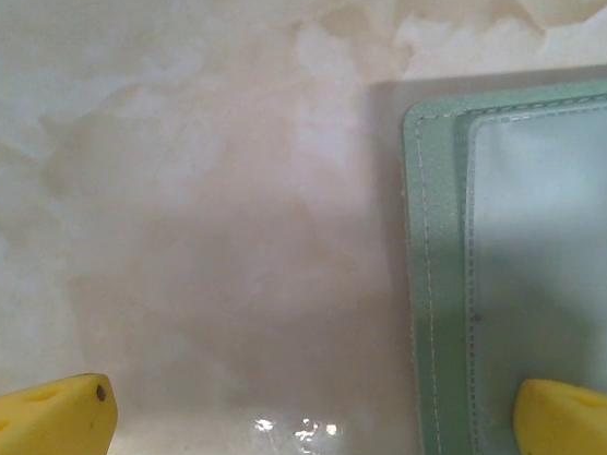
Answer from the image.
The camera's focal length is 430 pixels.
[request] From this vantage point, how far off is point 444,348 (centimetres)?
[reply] The depth is 9.4cm.
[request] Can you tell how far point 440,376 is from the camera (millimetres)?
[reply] Close to 94mm.
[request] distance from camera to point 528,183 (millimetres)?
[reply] That's 88mm.
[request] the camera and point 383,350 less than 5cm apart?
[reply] No
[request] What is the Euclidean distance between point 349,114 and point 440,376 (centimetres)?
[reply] It comes to 6.2cm.
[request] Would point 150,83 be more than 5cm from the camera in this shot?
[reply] Yes
